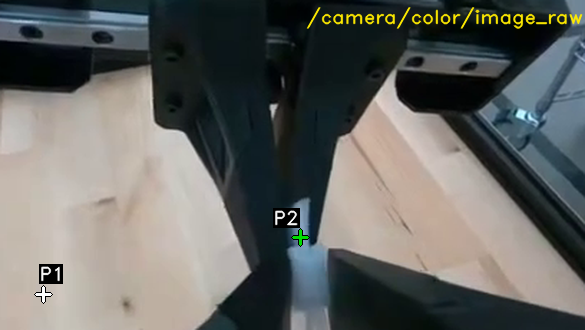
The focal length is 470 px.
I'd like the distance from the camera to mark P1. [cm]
30.4 centimeters
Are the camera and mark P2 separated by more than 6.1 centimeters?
Yes
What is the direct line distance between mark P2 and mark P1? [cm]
26.4 centimeters
